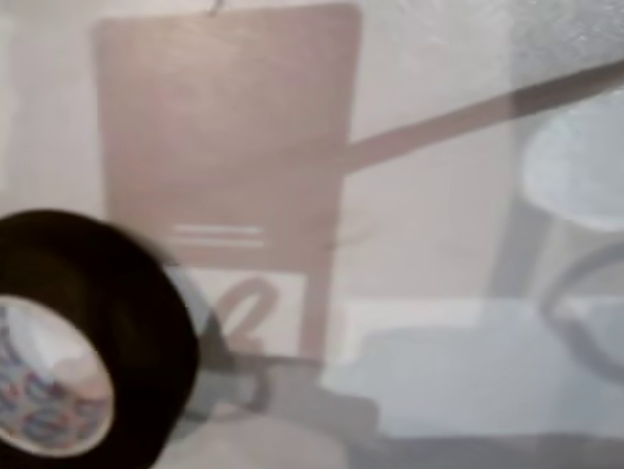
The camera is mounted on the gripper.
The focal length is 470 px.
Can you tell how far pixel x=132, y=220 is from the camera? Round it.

I'd estimate 14 centimeters.

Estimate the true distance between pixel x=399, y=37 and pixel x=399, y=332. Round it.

Estimated: 8 centimeters.

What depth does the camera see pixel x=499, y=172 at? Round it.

Depth: 11 centimeters.

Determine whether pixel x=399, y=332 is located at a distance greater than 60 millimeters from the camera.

Yep

